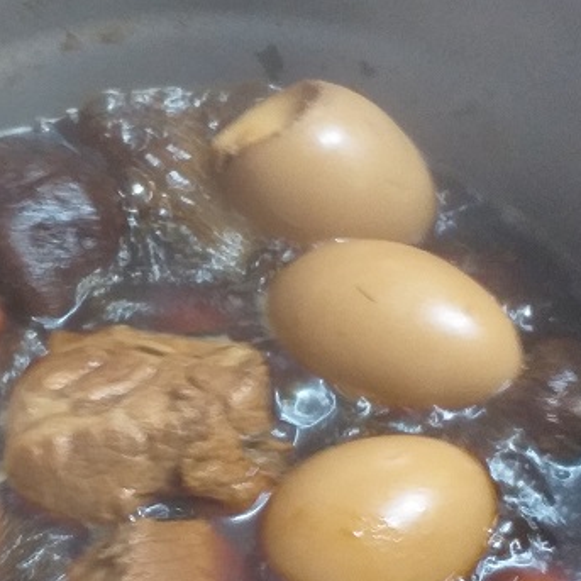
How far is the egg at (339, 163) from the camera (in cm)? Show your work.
Opposite edges: (219, 163), (426, 163)
Real span ≈ 4.9 cm
Apparent span = 426 − 219 = 207 px
Focal length ≈ 1020 px
Distance from the camera = focal length × real span / apparent span = 1020 × 4.9 / 207 = 24.1 cm
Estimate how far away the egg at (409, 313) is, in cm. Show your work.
Opposite edges: (273, 279), (522, 369)
Real span ≈ 5.8 cm
Apparent span = √((522 − 273)² + (369 − 279)²) = 265 px
Distance from the camera = focal length × real span / apparent span = 1020 × 5.8 / 265 = 22.3 cm
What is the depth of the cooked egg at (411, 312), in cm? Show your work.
Opposite edges: (274, 278), (521, 369)
Real span ≈ 5.7 cm
Apparent span = √((521 − 274)² + (369 − 278)²) = 263 px
Distance from the camera = focal length × real span / apparent span = 1020 × 5.7 / 263 = 22.1 cm
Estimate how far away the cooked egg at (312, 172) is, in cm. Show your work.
Opposite edges: (218, 161), (426, 161)
Real span ≈ 4.9 cm
Apparent span = 426 − 218 = 208 px
Distance from the camera = focal length × real span / apparent span = 1020 × 4.9 / 208 = 24.0 cm
